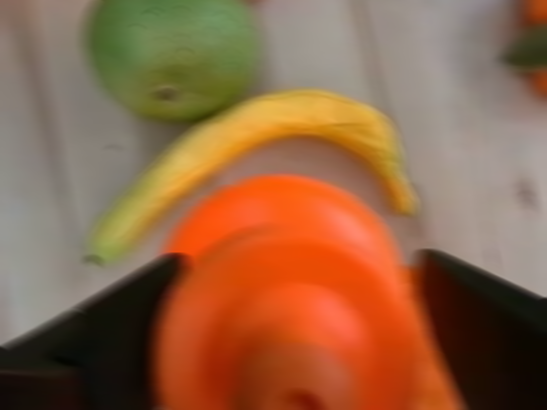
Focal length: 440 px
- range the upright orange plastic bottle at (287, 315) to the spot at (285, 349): 0.6 cm
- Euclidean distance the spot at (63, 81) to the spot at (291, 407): 24.7 cm
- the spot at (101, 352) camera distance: 6.5 cm
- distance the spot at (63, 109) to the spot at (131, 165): 5.1 cm
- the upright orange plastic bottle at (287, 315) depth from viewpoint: 7.2 cm
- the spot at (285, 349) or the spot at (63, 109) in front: The spot at (285, 349)
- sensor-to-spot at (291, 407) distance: 6.6 cm
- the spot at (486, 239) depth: 25.4 cm
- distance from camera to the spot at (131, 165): 25.3 cm
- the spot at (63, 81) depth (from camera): 25.4 cm
